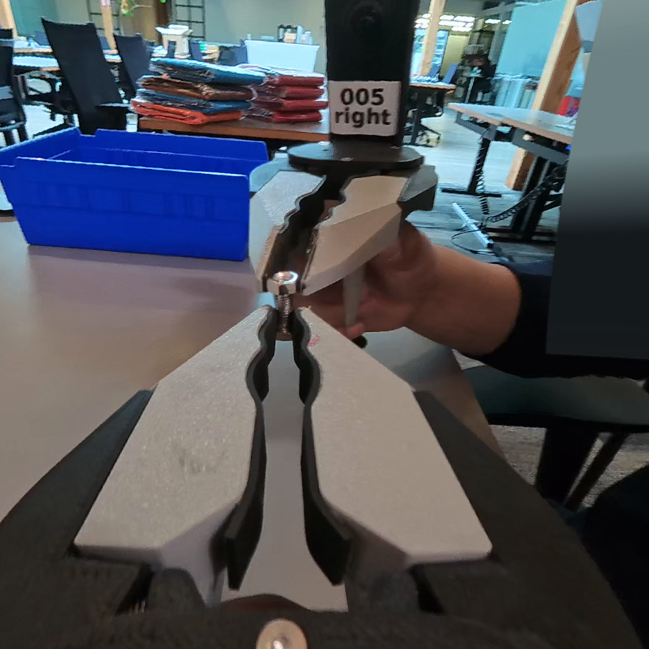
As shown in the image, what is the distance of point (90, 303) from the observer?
0.396 m

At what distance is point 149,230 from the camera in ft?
1.601

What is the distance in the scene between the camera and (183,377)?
9.6cm

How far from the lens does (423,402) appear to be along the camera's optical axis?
94 mm

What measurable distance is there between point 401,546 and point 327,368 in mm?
46

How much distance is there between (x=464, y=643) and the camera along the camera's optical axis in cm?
5.0

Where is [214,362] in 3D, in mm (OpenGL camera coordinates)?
(-27, -10, -101)

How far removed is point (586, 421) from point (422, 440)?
434 mm

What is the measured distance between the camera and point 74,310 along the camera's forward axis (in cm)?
38.1

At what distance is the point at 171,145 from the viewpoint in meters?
0.630

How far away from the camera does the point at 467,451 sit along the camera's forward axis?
8.2 centimetres

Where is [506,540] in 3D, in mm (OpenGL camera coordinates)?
(27, -33, -66)

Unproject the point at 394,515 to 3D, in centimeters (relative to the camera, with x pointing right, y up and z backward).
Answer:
(1.1, -3.1, -6.9)

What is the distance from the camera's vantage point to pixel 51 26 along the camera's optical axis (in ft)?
6.010

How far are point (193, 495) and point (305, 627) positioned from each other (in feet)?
0.094
